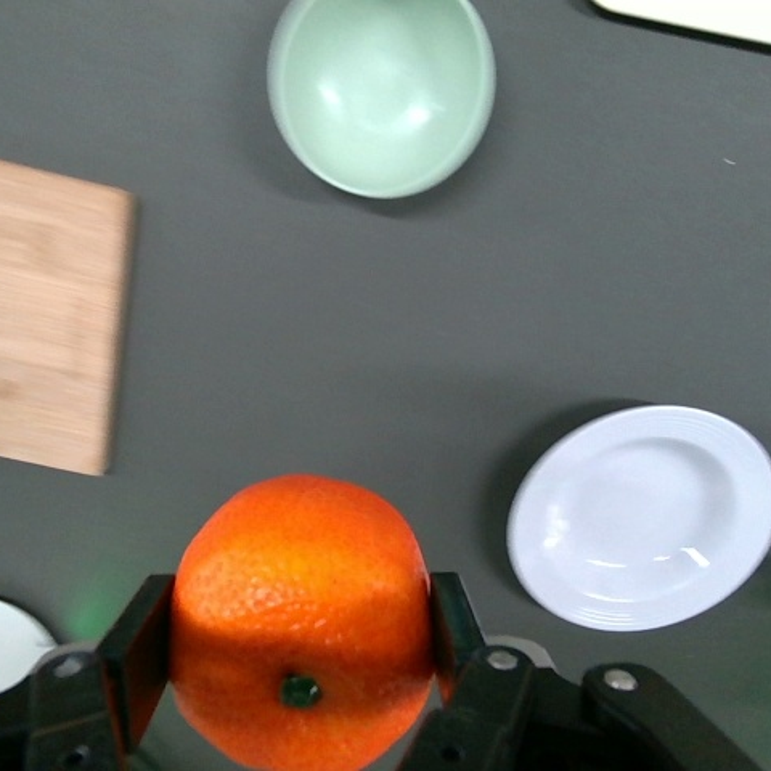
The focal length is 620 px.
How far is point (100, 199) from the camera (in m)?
0.45
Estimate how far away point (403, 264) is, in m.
0.48
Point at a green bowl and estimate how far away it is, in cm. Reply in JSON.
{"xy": [379, 84], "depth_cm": 42.9}
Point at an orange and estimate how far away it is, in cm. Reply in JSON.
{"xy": [301, 657], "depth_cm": 13.1}
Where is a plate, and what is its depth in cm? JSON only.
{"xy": [644, 518], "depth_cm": 53.9}
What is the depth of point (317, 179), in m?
0.46
